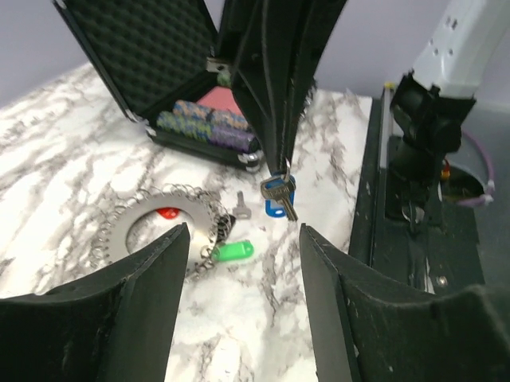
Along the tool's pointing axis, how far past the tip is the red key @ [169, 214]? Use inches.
6.5 inches in the pointing direction.

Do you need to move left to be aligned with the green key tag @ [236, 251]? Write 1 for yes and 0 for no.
1

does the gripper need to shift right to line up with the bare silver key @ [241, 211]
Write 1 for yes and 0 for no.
0

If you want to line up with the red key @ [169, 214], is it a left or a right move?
Should be left.

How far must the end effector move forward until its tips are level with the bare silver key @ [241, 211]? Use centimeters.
17.3 centimeters from the fingertips.

